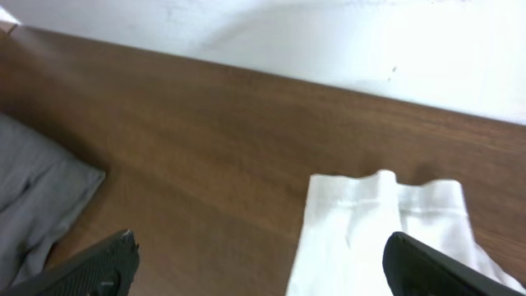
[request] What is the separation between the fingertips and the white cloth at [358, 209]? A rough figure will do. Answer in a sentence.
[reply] The gap between the jaw tips and the white cloth is about 0.11 metres.
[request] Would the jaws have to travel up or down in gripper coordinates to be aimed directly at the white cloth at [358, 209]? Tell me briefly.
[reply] Shift down.
